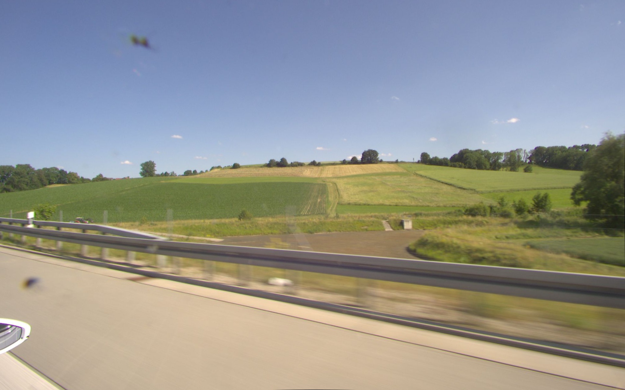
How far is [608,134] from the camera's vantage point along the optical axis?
2329 inches

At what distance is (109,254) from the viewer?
9289mm

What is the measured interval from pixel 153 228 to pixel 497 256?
233ft

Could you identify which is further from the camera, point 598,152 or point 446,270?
point 598,152

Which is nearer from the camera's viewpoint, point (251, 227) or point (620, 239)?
point (620, 239)

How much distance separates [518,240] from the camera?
52.2 metres

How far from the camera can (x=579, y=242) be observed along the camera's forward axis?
4575 cm

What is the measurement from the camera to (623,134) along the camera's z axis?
184 feet

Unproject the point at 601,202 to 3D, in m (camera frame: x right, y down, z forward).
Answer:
(50.43, 0.24, 55.84)

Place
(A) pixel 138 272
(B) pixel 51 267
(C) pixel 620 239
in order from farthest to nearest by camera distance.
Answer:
(C) pixel 620 239 > (B) pixel 51 267 > (A) pixel 138 272

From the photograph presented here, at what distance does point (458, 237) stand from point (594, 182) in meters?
34.8

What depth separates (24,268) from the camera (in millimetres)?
7489

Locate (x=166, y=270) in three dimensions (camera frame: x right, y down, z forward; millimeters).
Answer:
(-3262, 1493, 7124)

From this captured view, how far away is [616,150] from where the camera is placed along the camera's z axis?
5676 centimetres

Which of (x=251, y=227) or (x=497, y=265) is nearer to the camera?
(x=497, y=265)

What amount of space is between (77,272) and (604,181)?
248 feet

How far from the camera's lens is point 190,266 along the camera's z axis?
24.9 ft

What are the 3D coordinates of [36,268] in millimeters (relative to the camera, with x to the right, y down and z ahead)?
(-6456, 1526, 7457)

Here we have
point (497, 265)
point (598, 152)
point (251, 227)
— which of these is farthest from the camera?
point (251, 227)

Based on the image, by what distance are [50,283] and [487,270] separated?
3703 cm

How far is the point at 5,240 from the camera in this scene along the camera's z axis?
12.4 m

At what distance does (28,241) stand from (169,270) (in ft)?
31.4

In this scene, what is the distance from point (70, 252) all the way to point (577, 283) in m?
30.0
